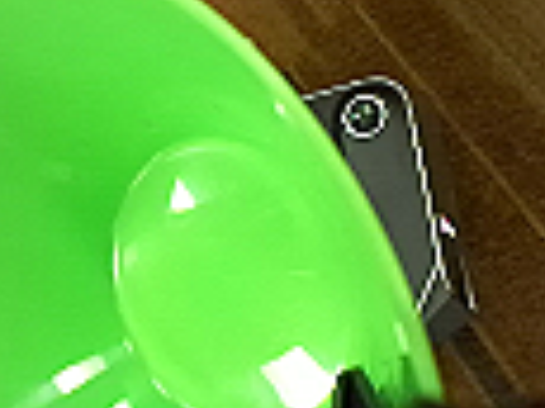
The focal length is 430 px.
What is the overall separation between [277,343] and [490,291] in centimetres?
67.4

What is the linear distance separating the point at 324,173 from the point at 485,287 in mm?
727

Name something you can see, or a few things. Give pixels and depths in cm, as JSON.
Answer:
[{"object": "bright green bowl", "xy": [149, 215], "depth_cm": 18.8}]

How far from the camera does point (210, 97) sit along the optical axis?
14.7 cm

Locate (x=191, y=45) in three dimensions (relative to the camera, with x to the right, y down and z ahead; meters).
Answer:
(-0.023, -0.047, 0.127)

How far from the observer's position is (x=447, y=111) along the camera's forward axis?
0.77 meters

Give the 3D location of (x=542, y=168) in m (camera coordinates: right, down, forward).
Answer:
(0.457, -0.060, 0.694)

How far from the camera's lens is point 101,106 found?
16.8 cm

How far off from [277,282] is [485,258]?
26.57 inches

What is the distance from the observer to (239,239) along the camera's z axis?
171 mm

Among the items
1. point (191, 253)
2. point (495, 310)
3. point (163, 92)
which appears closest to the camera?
point (163, 92)

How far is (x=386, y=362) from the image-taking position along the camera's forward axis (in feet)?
0.38

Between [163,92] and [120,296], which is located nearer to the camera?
[163,92]

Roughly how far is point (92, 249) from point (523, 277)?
2.368 ft

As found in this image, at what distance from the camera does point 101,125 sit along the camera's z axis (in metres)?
0.17

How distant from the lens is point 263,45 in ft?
3.18

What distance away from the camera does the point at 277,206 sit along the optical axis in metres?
0.16
